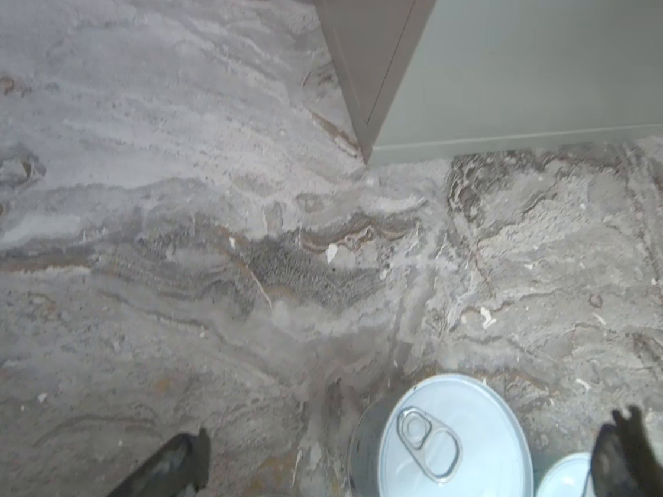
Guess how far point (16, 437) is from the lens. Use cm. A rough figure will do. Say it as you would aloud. twenty-one centimetres
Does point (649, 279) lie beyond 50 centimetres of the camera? no
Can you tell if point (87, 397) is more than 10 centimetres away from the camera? yes
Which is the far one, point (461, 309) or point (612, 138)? point (612, 138)
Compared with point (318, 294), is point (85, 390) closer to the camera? yes
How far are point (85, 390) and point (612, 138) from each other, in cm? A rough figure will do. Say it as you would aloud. forty-seven centimetres
